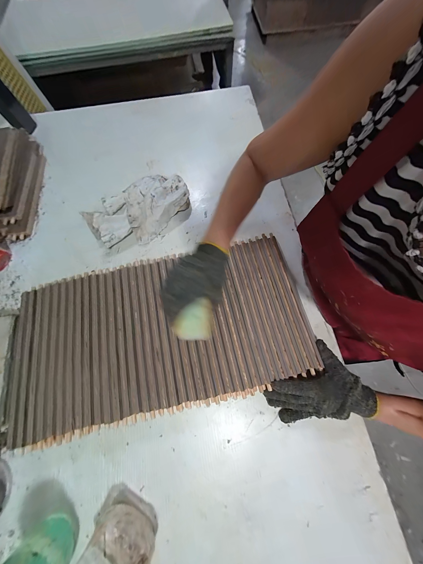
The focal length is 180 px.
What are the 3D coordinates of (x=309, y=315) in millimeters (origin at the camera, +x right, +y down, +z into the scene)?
(226, 76, 423)

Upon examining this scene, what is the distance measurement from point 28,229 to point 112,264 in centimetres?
27.3

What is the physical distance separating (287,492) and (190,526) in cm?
17.8

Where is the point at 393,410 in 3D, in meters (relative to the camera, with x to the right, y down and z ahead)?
(0.296, 0.209, 0.300)

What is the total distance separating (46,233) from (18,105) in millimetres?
462

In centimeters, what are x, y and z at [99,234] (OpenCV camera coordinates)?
(-29.3, -12.5, 48.3)

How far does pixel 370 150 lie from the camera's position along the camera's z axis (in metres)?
0.16

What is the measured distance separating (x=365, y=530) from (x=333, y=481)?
69mm

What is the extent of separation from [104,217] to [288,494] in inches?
27.42

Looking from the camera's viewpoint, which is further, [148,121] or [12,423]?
[148,121]

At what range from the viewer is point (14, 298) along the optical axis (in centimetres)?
45.5

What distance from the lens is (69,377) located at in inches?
14.05

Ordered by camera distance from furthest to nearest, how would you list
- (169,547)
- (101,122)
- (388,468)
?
(388,468) → (101,122) → (169,547)

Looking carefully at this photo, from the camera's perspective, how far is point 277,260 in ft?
1.36

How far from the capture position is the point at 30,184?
21.03 inches

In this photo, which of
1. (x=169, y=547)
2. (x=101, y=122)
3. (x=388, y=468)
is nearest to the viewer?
(x=169, y=547)

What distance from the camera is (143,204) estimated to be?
18.35 inches

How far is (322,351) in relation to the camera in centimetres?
35.1

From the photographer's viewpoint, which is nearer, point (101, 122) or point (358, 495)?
point (358, 495)

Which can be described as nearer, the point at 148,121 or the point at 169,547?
the point at 169,547

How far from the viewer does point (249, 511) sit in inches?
12.73

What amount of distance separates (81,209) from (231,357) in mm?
583

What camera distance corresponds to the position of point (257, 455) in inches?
13.70
